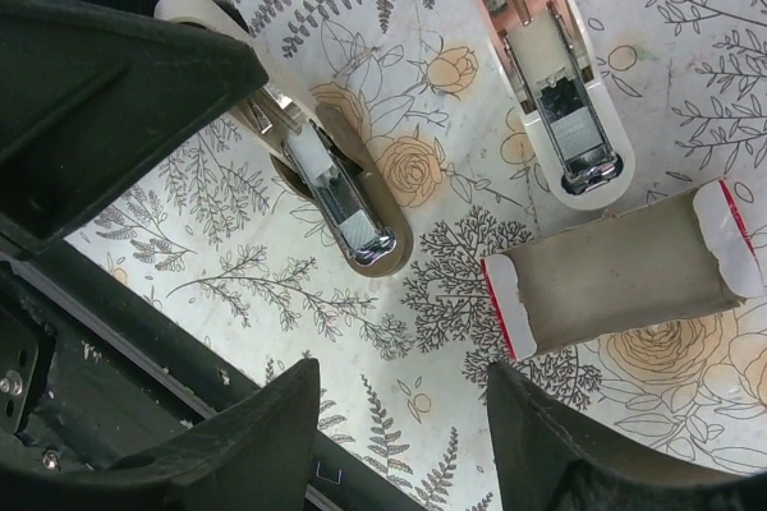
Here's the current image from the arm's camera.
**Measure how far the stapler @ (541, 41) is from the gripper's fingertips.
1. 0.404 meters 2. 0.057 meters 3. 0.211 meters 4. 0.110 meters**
4

